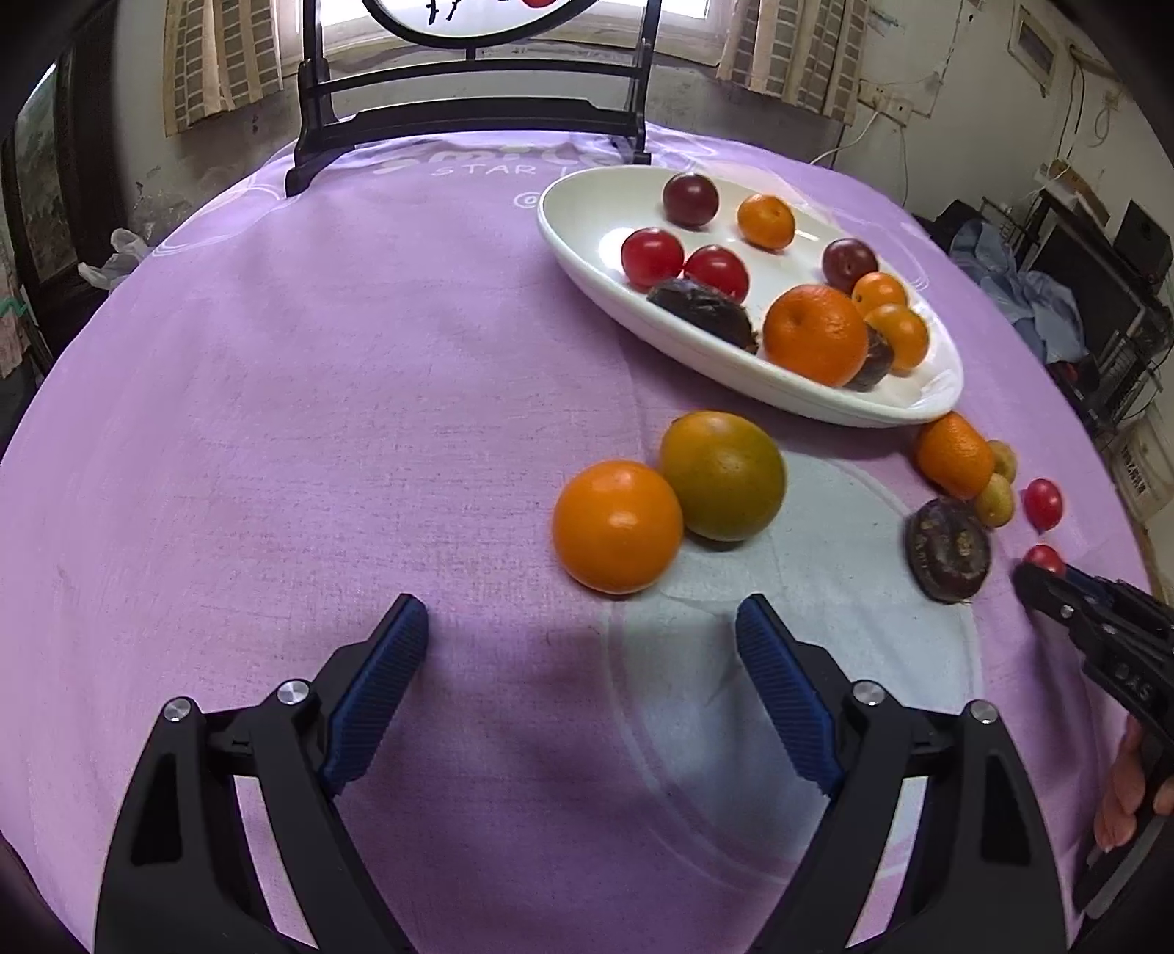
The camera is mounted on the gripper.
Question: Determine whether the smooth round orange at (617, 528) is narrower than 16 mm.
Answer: No

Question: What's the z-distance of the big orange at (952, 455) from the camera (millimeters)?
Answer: The big orange at (952, 455) appears at a camera distance of 145 mm.

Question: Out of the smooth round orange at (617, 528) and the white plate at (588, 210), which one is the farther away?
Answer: From the camera's viewpoint, the farther of the smooth round orange at (617, 528) and the white plate at (588, 210) is the white plate.

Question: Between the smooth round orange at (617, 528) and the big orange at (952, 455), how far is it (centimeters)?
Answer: Taking depth into account, the big orange at (952, 455) and the smooth round orange at (617, 528) are 15.7 cm apart.

